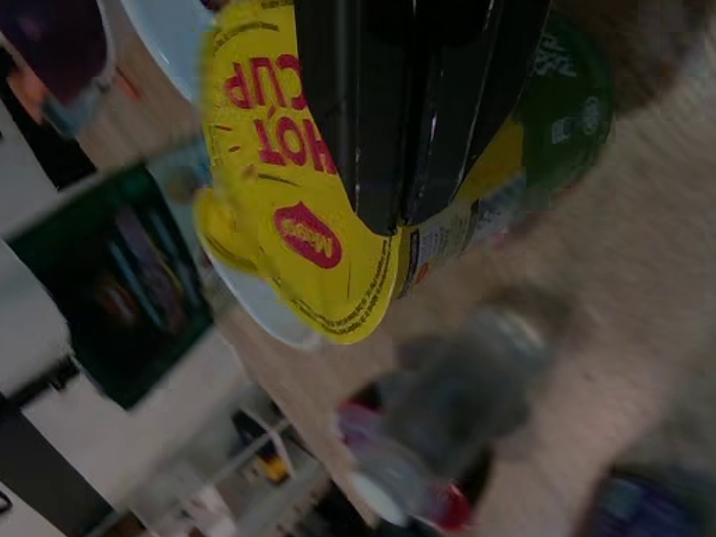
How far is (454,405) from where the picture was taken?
0.942 ft

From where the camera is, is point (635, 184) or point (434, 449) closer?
point (635, 184)

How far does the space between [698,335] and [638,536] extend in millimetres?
125

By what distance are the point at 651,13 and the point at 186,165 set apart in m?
0.256

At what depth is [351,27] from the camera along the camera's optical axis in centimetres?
6.5

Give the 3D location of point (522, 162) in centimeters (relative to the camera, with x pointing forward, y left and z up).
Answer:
(14.2, -4.1, 2.7)

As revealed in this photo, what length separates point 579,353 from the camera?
0.300 m

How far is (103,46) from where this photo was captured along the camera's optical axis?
361 millimetres

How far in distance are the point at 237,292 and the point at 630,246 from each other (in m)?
0.199

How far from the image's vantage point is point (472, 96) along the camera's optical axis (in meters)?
0.074

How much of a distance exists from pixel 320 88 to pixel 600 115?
0.122 meters

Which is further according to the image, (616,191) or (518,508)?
(518,508)

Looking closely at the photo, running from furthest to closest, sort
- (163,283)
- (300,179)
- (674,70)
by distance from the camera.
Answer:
(163,283) → (674,70) → (300,179)

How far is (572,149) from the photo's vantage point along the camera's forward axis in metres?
0.158

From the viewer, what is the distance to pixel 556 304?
29.2 centimetres

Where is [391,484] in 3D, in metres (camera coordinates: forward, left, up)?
(0.267, -0.016, -0.104)

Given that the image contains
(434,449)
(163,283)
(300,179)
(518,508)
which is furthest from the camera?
(518,508)

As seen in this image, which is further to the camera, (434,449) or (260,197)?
(434,449)

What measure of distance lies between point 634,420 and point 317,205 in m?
0.249

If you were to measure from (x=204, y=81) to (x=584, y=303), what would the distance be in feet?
0.694

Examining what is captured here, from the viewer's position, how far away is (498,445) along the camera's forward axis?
41.1cm

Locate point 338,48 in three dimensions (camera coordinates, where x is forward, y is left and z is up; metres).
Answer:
(0.067, 0.002, 0.026)

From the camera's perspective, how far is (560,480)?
0.382 meters
